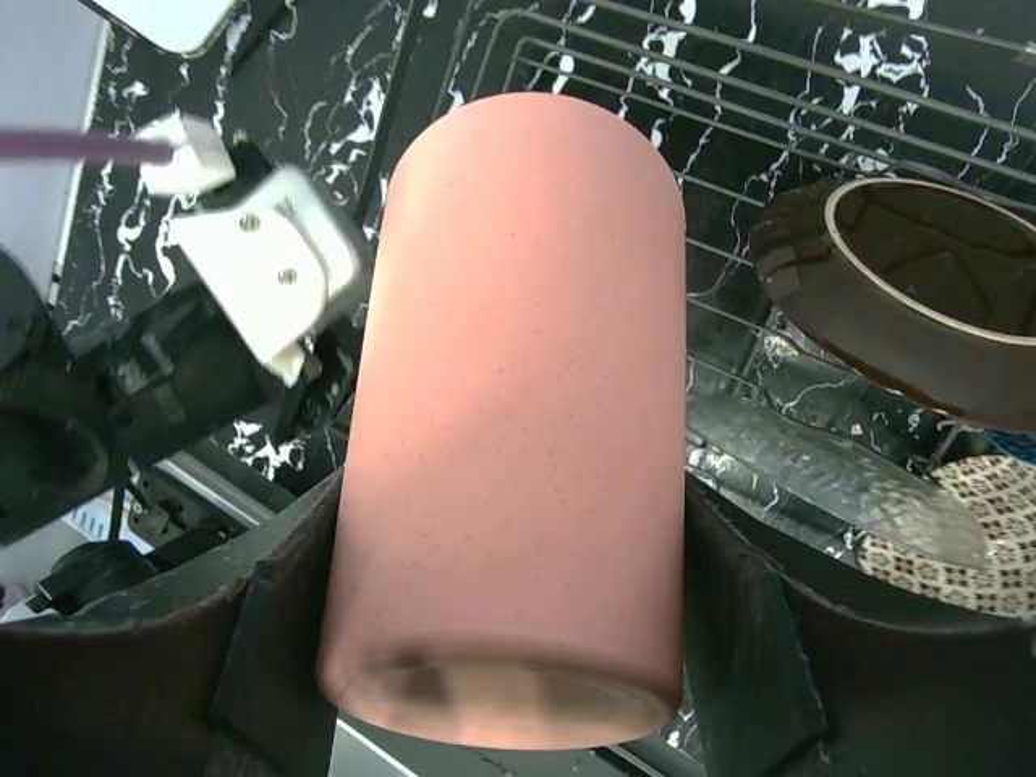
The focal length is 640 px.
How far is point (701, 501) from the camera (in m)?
0.121
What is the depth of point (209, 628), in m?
0.077
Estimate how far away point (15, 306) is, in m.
0.166
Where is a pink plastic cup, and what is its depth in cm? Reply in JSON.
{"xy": [518, 405], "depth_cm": 10.8}
